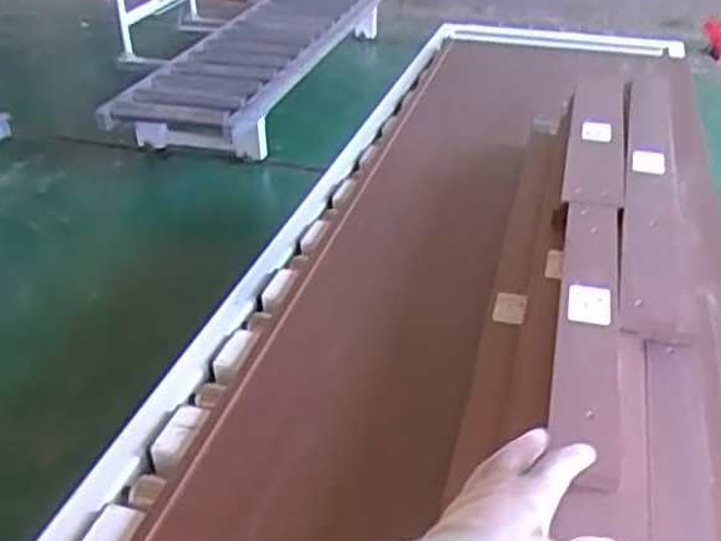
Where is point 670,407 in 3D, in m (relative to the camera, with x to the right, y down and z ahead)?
(0.297, 0.131, 0.719)

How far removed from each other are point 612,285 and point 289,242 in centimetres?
64.6

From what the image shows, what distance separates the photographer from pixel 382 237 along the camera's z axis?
126.3 centimetres

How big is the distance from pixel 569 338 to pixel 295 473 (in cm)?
33.0

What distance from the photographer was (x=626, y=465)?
0.624 m

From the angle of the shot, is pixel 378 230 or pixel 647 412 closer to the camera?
pixel 647 412

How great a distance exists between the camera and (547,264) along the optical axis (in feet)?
2.998

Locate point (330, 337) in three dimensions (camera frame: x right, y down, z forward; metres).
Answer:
(-0.041, 0.093, 1.058)

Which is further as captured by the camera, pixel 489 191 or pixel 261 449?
pixel 489 191

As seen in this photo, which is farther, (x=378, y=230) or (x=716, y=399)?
(x=378, y=230)

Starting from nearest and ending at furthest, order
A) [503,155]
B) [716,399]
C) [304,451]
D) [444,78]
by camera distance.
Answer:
1. [304,451]
2. [716,399]
3. [503,155]
4. [444,78]

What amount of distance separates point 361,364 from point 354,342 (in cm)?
4.7

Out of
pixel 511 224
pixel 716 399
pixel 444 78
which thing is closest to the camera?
pixel 716 399

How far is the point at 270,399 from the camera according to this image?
3.018ft

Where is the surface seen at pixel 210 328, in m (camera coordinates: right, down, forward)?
(-0.226, 0.087, 1.150)

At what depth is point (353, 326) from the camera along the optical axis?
1082mm

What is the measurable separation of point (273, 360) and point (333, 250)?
0.289 m

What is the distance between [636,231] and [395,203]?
48.8cm

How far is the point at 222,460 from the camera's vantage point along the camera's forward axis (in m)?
0.841

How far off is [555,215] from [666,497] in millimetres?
452

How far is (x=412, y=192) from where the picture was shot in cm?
135.6

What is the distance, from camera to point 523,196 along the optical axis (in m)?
1.189

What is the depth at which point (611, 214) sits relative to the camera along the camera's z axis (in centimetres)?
94.2
